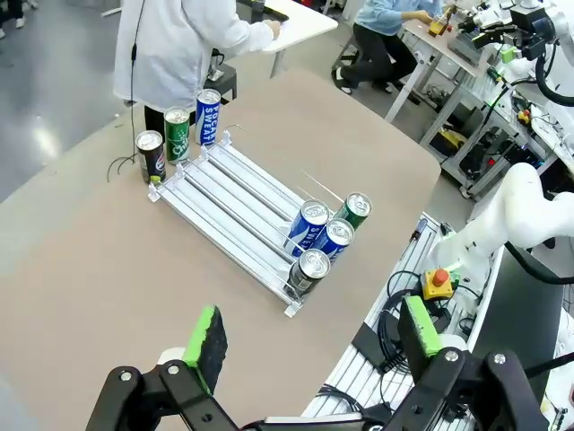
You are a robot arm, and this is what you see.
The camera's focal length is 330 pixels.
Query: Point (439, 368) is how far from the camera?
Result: About 0.083 meters from the camera.
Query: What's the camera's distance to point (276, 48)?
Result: Maybe 1.094 meters.
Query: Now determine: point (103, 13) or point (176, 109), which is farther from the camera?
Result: It's point (103, 13).
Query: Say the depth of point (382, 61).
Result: Around 2.185 meters.
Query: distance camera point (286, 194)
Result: I'd estimate 0.725 meters.
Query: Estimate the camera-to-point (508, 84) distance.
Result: I'd estimate 1.582 meters.
